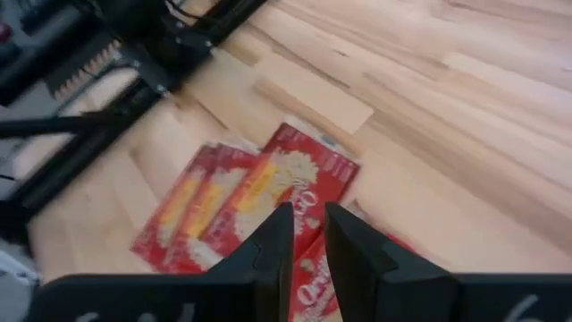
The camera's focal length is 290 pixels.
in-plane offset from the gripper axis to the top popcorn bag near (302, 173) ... 0.8cm right, 6.6cm down
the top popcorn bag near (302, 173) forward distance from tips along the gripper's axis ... 19.6cm
